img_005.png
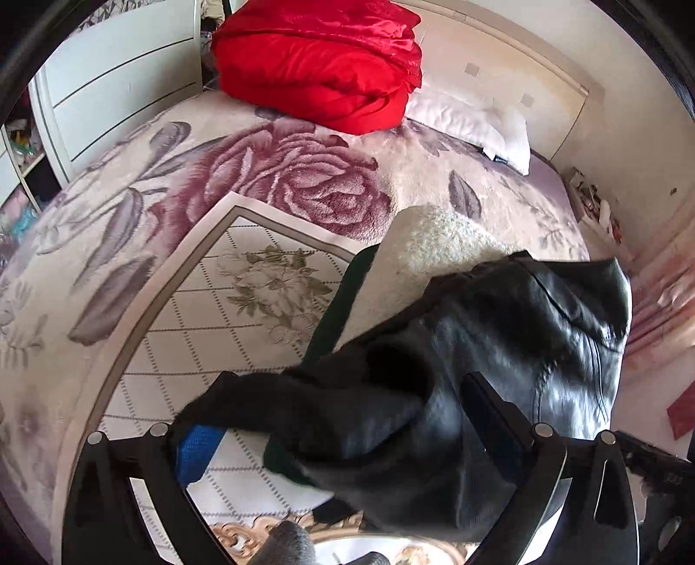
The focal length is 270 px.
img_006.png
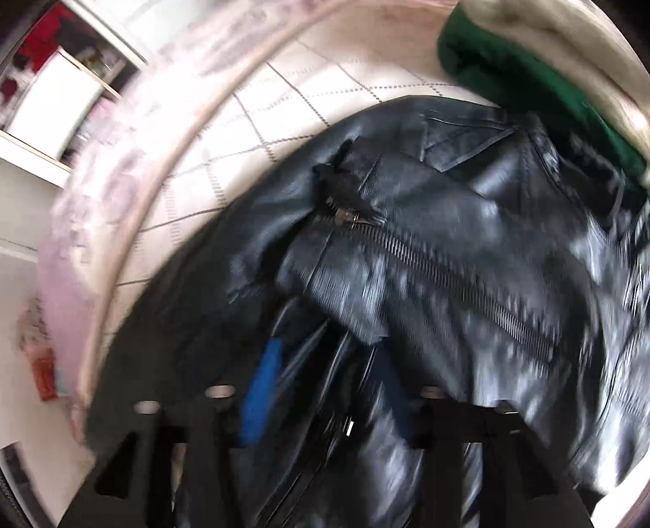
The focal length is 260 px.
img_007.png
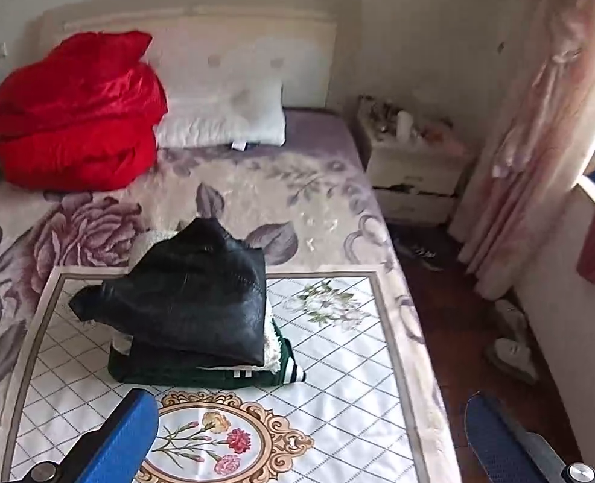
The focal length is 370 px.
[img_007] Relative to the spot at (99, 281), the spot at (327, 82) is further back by 1.16 m.
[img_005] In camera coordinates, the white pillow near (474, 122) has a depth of 0.71 m.
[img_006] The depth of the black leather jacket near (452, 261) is 0.11 m.
